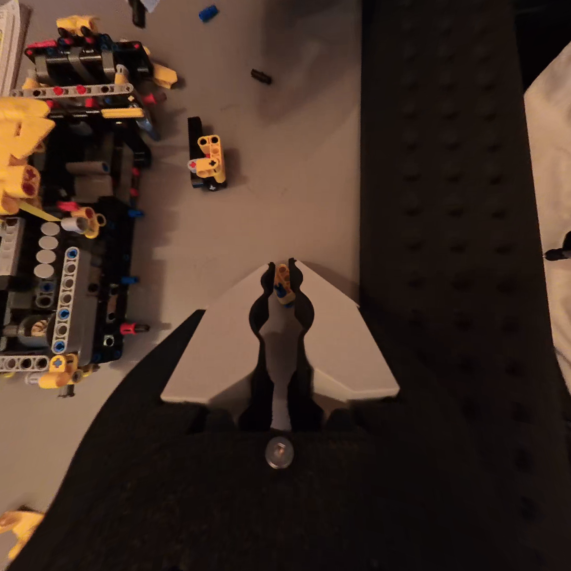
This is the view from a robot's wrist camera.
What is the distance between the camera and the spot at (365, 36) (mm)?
From where the picture was taken, the spot at (365, 36) is about 178 mm away.
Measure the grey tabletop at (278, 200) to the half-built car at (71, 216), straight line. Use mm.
The half-built car at (71, 216) lies at a distance from the grey tabletop at (278, 200) of about 122 mm.
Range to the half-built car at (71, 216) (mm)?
From the viewpoint of this photo, the half-built car at (71, 216) is 134 mm away.
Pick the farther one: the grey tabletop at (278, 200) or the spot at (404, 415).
Of the grey tabletop at (278, 200) and the spot at (404, 415), the camera is farther from the grey tabletop at (278, 200).
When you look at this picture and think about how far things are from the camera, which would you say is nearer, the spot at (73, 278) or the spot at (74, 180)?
The spot at (73, 278) and the spot at (74, 180) differ in depth, and the closer of them is the spot at (73, 278).
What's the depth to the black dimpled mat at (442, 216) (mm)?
Relative to the camera, the black dimpled mat at (442, 216) sits at a depth of 139 mm.
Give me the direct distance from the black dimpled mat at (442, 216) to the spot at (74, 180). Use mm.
Measured in 3D, the distance from the black dimpled mat at (442, 216) to the spot at (74, 180) is 235 mm.
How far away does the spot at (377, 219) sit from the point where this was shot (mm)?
From the lens, the spot at (377, 219) is about 146 mm away.
